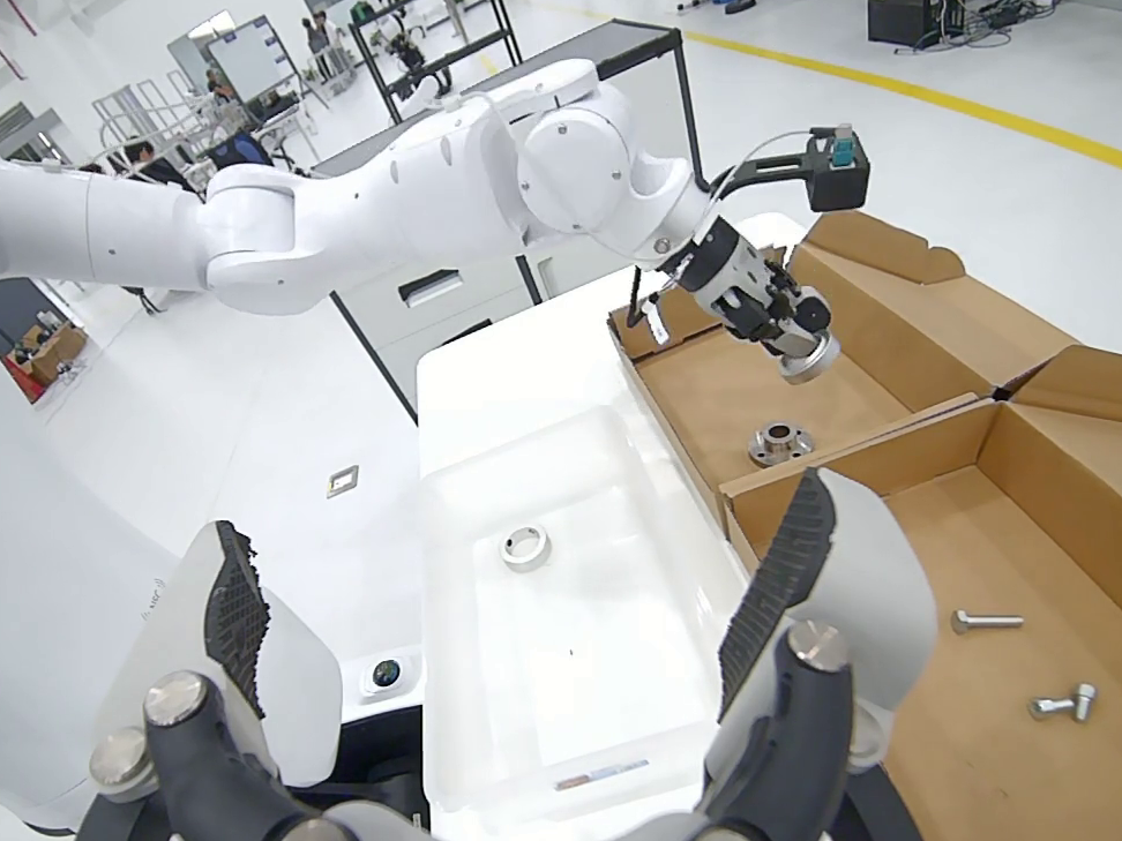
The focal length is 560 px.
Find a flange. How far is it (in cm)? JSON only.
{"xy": [771, 443], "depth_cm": 50.1}
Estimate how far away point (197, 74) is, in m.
4.913
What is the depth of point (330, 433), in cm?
233.3
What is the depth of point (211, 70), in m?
4.595
